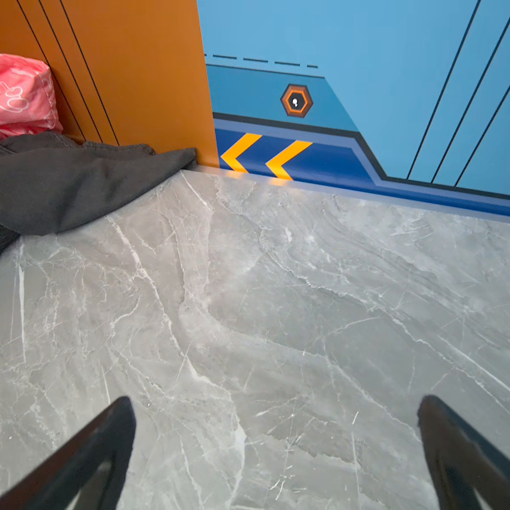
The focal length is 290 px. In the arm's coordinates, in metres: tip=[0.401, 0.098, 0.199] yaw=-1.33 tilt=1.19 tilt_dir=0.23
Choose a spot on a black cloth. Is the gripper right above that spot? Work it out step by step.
Black cloth: at (29, 185)
Going straight down, the gripper lands at: (273, 475)
Offset right in the image ≈ -0.308 m
Offset up in the image ≈ 0.275 m
Image right, in the arm's axes = (cos(yaw), sin(yaw)) = (cos(-1.33), sin(-1.33)) = (0.238, -0.971)
Image up, in the arm's axes = (-sin(yaw), cos(yaw)) = (0.971, 0.238)
Move = offset right × image right + offset up × image up = -0.308 × (0.238, -0.971) + 0.275 × (0.971, 0.238) = (0.194, 0.365) m
Goal = tip + move = (0.401, 0.098) + (0.194, 0.365) = (0.595, 0.463) m
Length of the move = √(0.194² + 0.365²) = 0.413 m
Lined up (within 0.02 m)? 0.413 ≥ 0.02, so no
